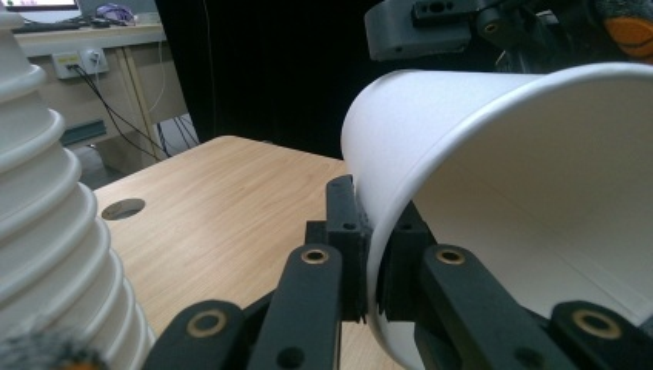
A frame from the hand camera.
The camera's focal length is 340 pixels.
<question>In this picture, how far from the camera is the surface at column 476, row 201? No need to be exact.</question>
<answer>18 centimetres.</answer>
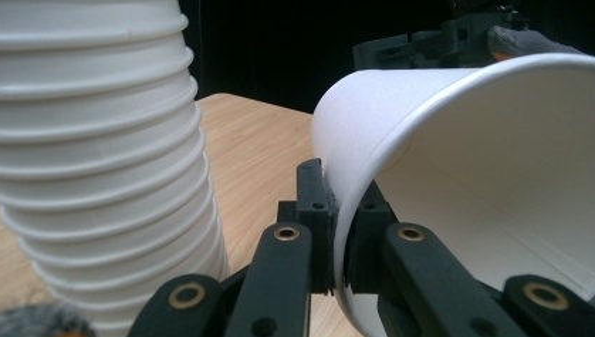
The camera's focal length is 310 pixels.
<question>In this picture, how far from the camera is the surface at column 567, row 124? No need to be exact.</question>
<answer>10 centimetres.</answer>
